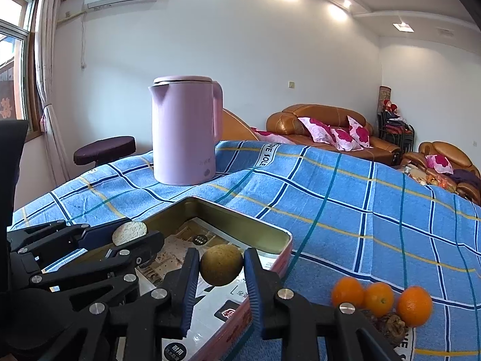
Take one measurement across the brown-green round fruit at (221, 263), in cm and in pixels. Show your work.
Actual span ~ 2.5 cm
Edges: (221, 243), (221, 286)
Span in the image = 286 - 243 = 43 px
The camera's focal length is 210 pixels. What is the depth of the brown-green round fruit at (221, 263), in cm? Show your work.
Depth = focal length * actual span / span in the image = 210 * 2.5 / 43 = 12.2 cm
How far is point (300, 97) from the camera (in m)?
2.43
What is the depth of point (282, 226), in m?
0.28
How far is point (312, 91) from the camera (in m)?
2.44
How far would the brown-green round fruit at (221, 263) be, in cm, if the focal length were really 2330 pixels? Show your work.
Depth = focal length * actual span / span in the image = 2330 * 2.5 / 43 = 135.5 cm
